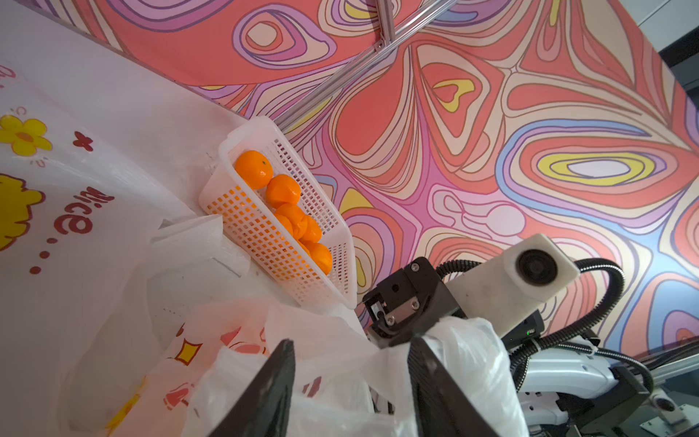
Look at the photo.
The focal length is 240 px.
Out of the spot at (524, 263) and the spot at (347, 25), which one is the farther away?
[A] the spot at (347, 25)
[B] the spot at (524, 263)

[A] the spot at (347, 25)

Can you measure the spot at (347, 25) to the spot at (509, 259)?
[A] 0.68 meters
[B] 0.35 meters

[A] 0.68 meters

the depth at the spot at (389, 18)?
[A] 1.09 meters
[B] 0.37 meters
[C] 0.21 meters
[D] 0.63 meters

[D] 0.63 meters

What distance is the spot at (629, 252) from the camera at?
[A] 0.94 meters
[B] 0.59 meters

[B] 0.59 meters

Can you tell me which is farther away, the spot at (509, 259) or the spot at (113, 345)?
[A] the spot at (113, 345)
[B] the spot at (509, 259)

[A] the spot at (113, 345)

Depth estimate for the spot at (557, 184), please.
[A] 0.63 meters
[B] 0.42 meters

[A] 0.63 meters

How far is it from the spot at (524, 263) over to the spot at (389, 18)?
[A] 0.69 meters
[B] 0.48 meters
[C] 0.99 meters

[A] 0.69 meters

